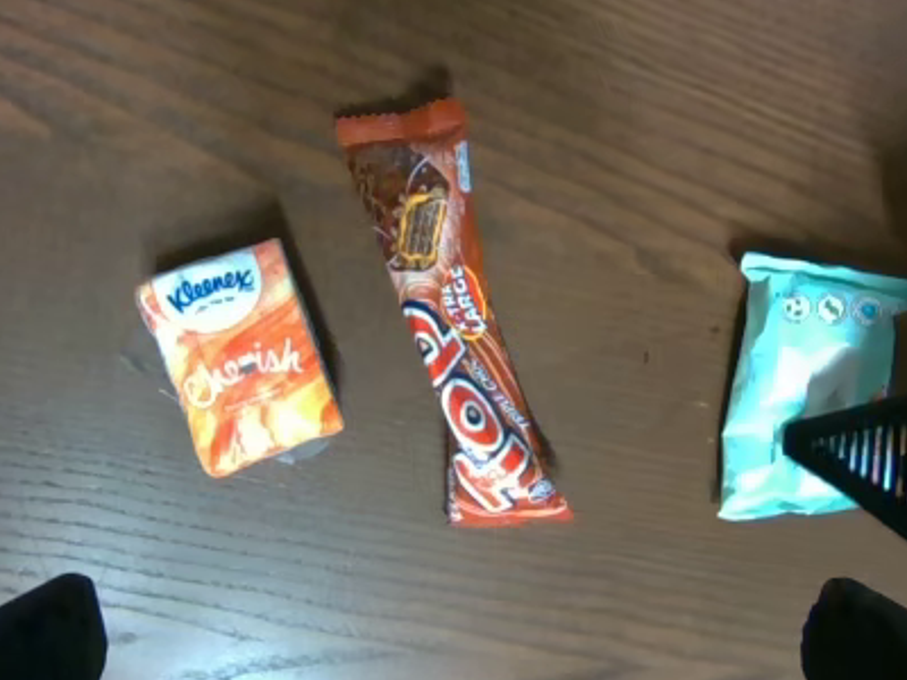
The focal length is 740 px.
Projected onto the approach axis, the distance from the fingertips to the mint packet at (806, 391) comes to 225 mm.
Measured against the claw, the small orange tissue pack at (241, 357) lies left.
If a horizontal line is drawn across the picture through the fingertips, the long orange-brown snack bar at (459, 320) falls above it.
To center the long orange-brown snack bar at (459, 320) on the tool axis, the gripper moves 3 mm right and 42 mm down.
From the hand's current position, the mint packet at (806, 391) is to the right.
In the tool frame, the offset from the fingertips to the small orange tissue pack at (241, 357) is 73 mm left, 41 mm down and 160 mm forward.
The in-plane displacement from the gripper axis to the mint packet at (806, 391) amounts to 162 mm right and 89 mm down.
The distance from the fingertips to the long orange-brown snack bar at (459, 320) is 199 mm.
